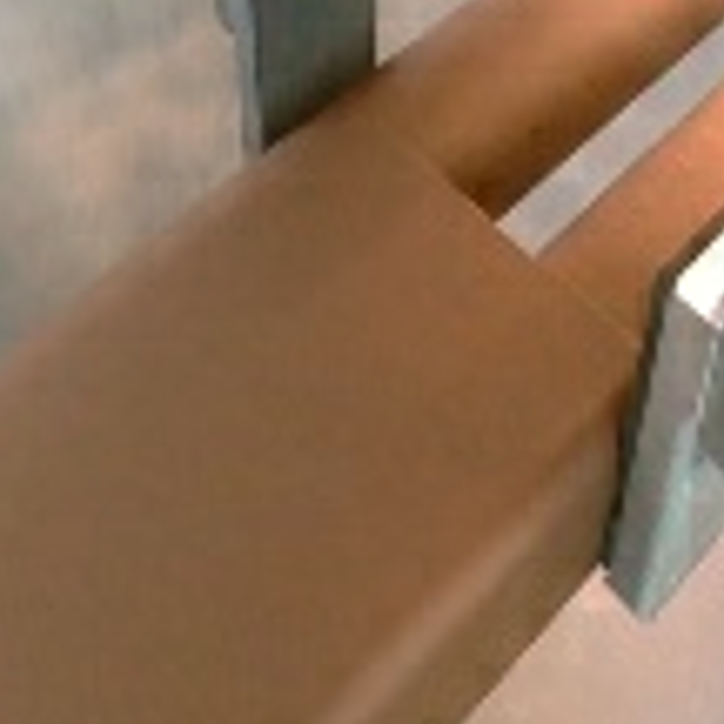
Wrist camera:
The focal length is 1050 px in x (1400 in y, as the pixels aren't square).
**Question:** Which object lies further away from the lens, the surface at (144, 103) or the surface at (258, 264)?
**Answer:** surface at (144, 103)

**Question:** Could you figure out which of the surface at (50, 358) and the surface at (170, 124) is farther away?
**Answer:** surface at (170, 124)

**Question:** If I'm looking through this camera, how far away is the surface at (693, 351), in metres? No need to be exact. Digits only.
**Answer:** 0.12

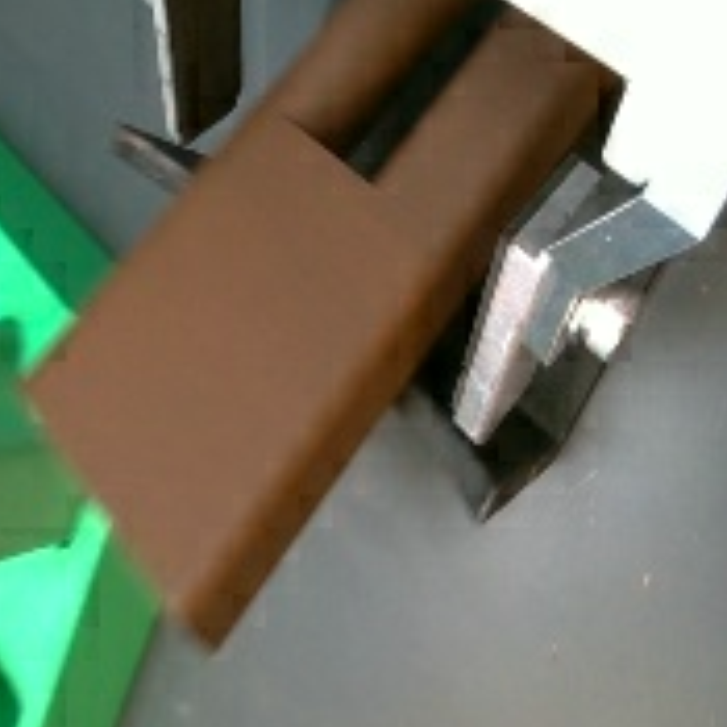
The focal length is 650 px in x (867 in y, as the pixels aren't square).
**Question:** Which object lies further away from the lens, the surface at (488, 621) or the surface at (537, 213)?
**Answer:** surface at (488, 621)

**Question:** Could you figure out which of the surface at (621, 467) and the surface at (68, 147) is farther away?
**Answer:** surface at (68, 147)

**Question:** If I'm looking through this camera, how far away is the surface at (608, 105), in metres? No need to be exact. Digits only.
**Answer:** 0.18

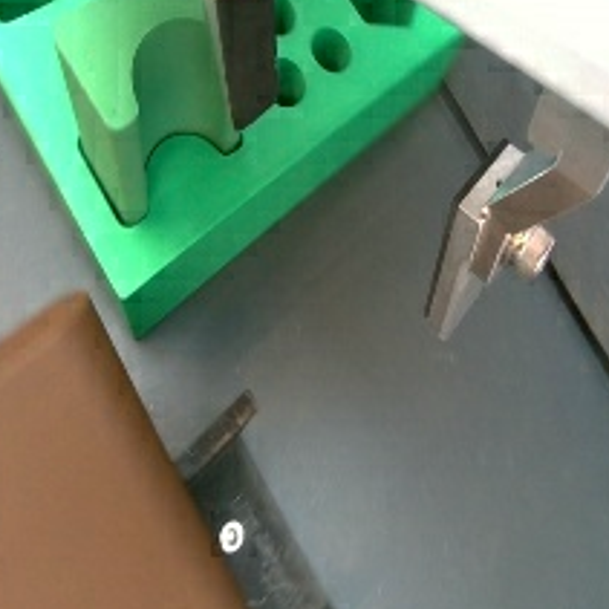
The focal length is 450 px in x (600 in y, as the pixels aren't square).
**Question:** Which object lies further away from the lens, the surface at (249, 206) or the surface at (561, 119)?
**Answer:** surface at (249, 206)

**Question:** Could you figure out which of the surface at (264, 180) and the surface at (440, 215) is farther away?
**Answer:** surface at (440, 215)

**Question:** If I'm looking through this camera, how far away is the surface at (238, 518), in metres? No need to be exact. Digits only.
**Answer:** 0.21

